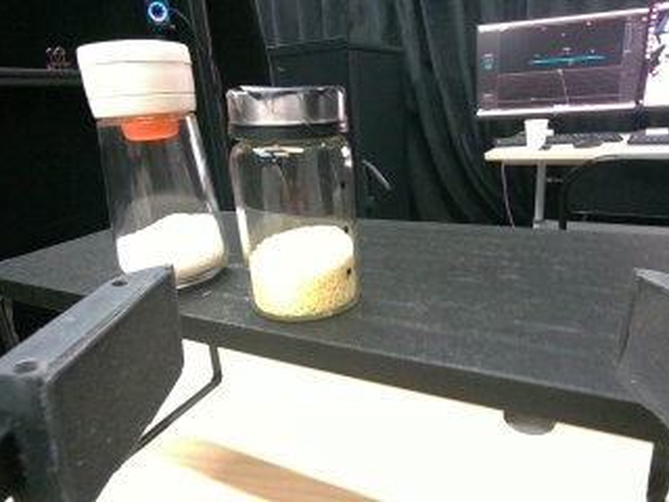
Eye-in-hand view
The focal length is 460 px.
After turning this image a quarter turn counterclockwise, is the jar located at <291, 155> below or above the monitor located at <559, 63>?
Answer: Below
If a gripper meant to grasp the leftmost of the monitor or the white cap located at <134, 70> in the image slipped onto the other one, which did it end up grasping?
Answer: The monitor
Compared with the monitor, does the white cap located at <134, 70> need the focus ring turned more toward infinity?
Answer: No
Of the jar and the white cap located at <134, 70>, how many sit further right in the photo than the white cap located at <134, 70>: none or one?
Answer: One
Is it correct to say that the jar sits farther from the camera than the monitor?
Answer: No
